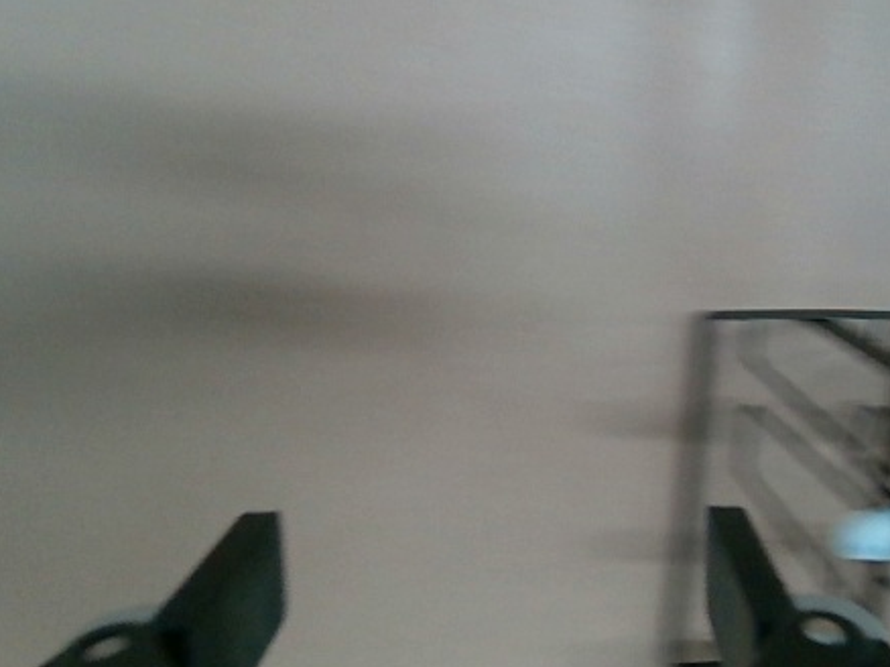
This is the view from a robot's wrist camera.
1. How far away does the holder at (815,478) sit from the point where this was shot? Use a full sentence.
The distance between the lens and the holder at (815,478) is 46.8 cm.
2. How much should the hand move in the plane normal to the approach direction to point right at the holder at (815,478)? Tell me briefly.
You'd move 17.0 cm to the right and 11.1 cm down.
